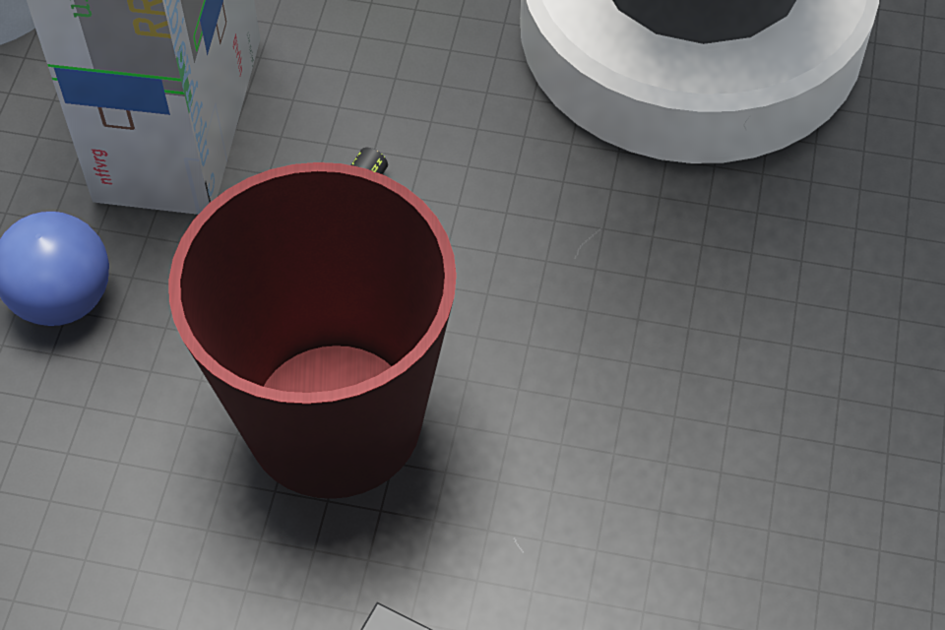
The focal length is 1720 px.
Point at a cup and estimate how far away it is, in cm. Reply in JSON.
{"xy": [318, 319], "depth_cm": 52.0}
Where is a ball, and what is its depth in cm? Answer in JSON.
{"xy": [52, 268], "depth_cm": 51.3}
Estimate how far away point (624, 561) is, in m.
0.496
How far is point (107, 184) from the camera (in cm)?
55.4
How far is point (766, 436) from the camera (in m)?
0.518
